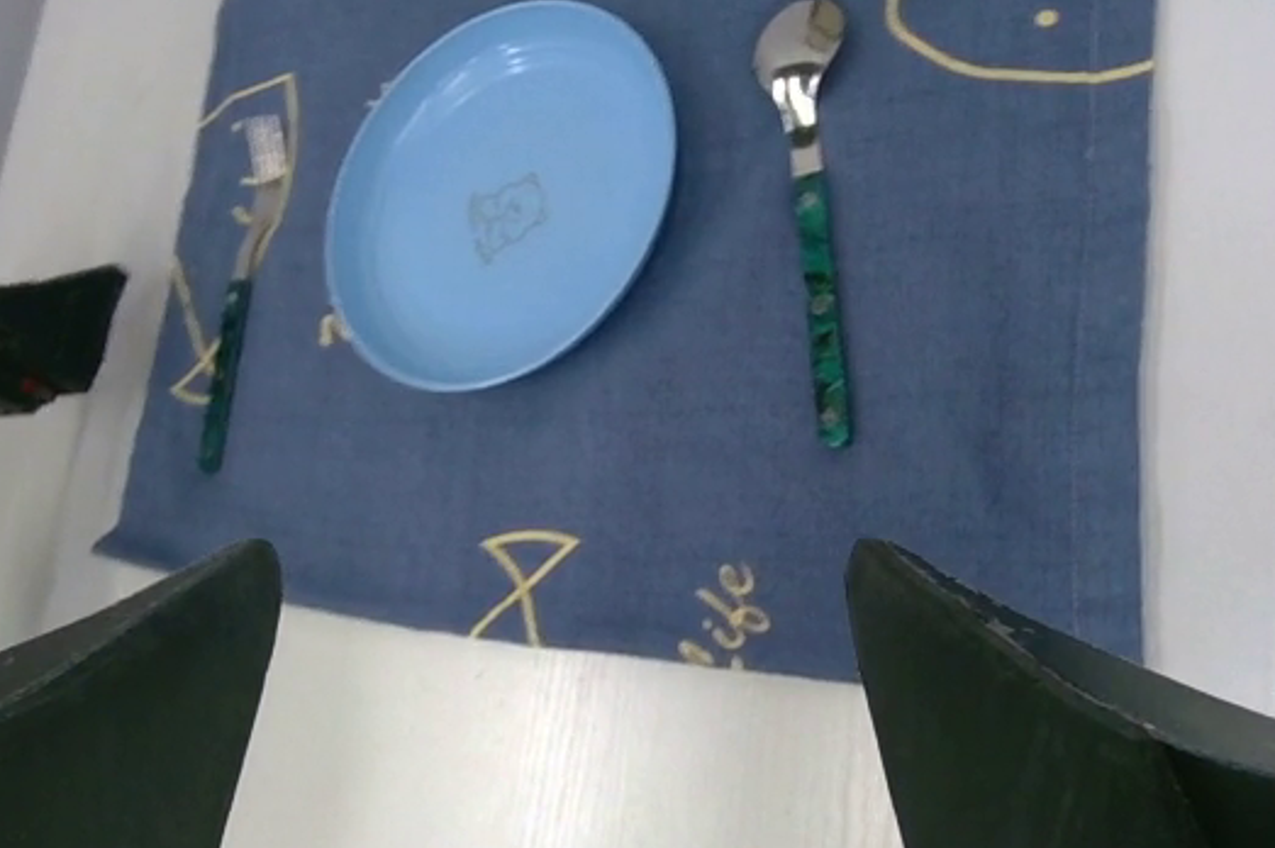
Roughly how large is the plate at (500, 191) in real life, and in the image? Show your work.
Physical span ≈ 19.7 cm
Edge pixels: (407, 383), (595, 8)
Span in the image = √((595 - 407)² + (383 - 8)²) = 419 px
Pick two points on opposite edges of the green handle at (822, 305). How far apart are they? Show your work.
Physical span ≈ 11.4 cm
Edge pixels: (808, 176), (838, 448)
Span in the image = √((838 - 808)² + (448 - 176)²) = 274 px
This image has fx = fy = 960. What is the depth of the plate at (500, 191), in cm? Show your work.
Depth = focal length × physical span / span in the image = 960 × 19.7 / 419 = 45.1 cm
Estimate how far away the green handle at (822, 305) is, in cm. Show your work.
Depth = focal length × physical span / span in the image = 960 × 11.4 / 274 = 39.9 cm
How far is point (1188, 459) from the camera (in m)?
0.312
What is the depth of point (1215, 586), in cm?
30.2
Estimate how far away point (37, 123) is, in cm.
74.1
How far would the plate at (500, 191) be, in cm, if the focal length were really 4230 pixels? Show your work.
Depth = focal length × physical span / span in the image = 4230 × 19.7 / 419 = 198.9 cm
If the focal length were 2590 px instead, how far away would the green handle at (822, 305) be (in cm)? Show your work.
Depth = focal length × physical span / span in the image = 2590 × 11.4 / 274 = 107.8 cm
